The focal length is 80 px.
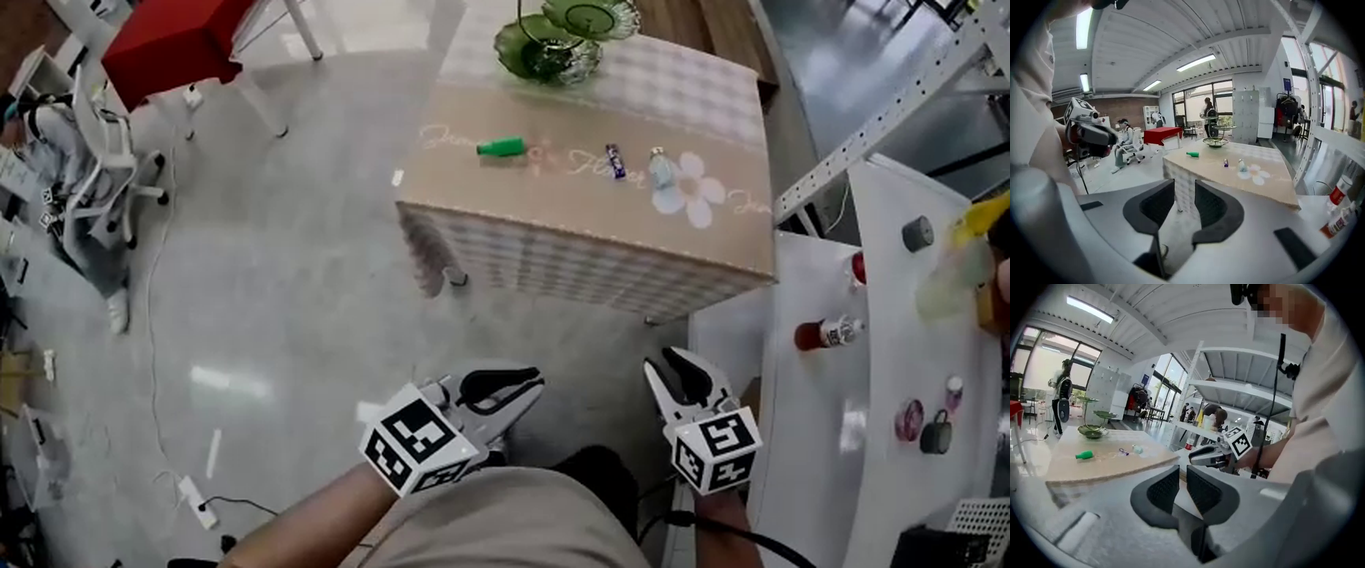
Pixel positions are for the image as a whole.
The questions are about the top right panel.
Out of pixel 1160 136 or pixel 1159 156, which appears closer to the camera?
pixel 1160 136

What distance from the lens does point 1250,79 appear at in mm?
2190

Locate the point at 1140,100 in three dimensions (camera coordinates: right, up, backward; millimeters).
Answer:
(-2734, 2379, -4372)

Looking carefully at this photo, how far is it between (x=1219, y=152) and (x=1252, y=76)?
3.527 metres

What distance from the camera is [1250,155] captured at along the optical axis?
0.515 meters

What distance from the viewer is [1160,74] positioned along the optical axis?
2842 mm

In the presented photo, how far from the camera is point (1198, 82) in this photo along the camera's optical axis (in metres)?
3.569

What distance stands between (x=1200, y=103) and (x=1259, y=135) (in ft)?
10.001

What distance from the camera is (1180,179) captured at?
1.750 ft

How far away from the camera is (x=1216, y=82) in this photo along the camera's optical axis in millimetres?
3292

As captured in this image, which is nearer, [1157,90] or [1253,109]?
[1253,109]

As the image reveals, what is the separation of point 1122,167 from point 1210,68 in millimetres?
3776

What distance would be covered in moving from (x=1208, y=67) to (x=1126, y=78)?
3134mm

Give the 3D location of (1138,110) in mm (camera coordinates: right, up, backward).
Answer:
(-2758, 1757, -4408)

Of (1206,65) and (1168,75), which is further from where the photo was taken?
(1168,75)

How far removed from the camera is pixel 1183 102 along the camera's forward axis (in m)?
4.669

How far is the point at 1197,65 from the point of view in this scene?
245.2 centimetres
